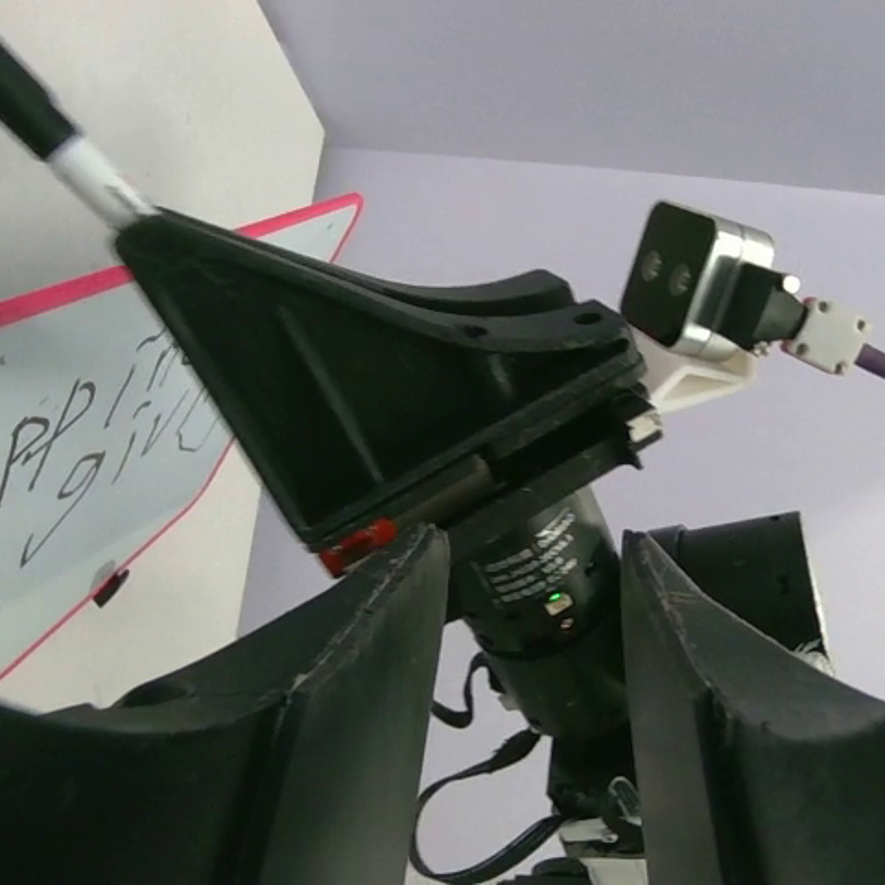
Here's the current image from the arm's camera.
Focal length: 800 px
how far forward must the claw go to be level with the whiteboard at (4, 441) 100 mm.
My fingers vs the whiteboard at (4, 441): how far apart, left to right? 196 mm left.
